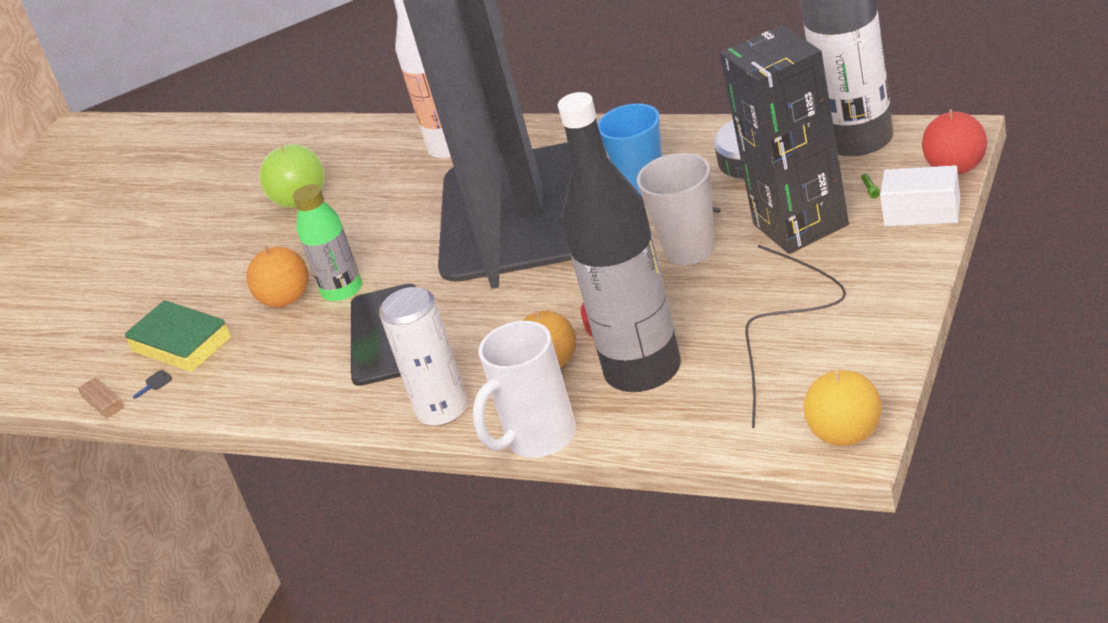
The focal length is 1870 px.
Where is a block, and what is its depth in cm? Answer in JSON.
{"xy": [920, 195], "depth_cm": 184.5}
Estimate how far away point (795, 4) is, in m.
4.13
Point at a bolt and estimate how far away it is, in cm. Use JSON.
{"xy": [870, 187], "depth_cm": 191.8}
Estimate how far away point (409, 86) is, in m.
2.13
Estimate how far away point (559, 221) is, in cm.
199.8
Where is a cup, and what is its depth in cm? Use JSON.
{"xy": [680, 206], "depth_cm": 184.8}
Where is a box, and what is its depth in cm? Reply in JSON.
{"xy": [785, 138], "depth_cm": 180.3}
